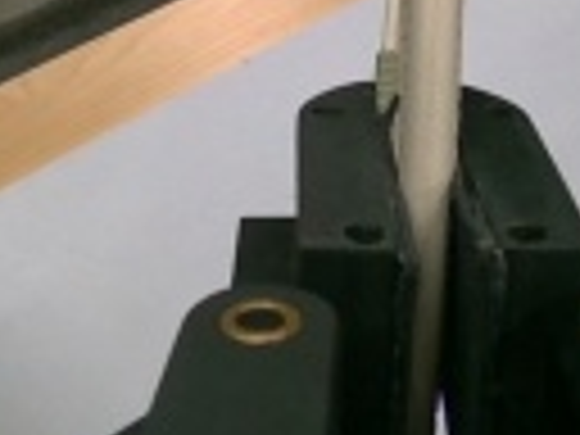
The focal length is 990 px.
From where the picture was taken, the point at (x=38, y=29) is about 157.8 centimeters away.
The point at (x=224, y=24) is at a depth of 59.0 centimeters.
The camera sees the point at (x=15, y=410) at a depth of 39.3 centimeters.
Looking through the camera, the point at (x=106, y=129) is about 52.9 centimeters away.
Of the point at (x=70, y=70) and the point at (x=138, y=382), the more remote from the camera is the point at (x=70, y=70).
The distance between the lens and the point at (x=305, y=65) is 53.2 centimeters.
